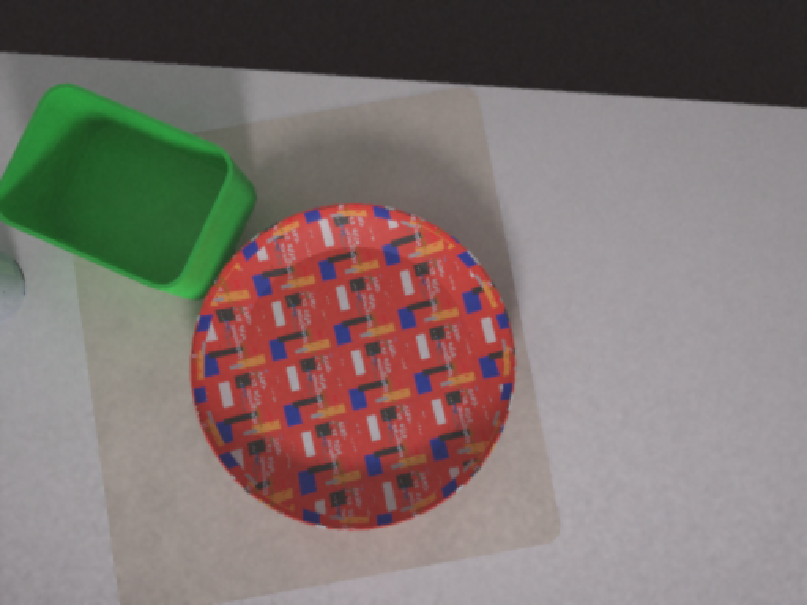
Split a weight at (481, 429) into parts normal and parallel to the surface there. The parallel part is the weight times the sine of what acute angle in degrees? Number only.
41
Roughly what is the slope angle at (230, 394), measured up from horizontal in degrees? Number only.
32
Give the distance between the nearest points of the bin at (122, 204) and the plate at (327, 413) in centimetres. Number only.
0.5
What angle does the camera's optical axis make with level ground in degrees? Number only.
85
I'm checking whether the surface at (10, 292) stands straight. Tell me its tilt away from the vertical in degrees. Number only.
4
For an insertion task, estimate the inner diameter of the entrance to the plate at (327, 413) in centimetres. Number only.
25.9
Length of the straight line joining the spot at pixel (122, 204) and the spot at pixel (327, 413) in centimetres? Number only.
25.3
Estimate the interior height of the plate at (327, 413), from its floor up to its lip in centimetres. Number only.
3.0
